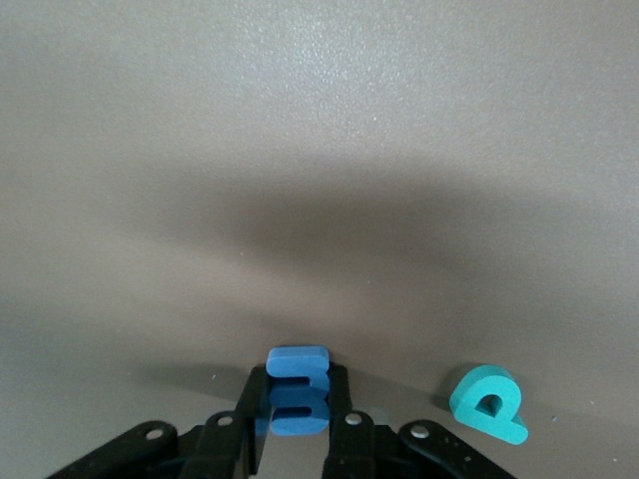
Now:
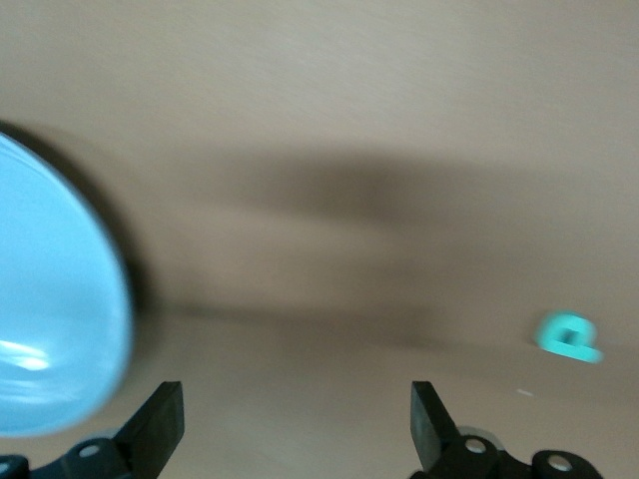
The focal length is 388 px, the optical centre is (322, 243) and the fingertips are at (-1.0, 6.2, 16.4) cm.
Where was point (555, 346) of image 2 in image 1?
[473, 416]
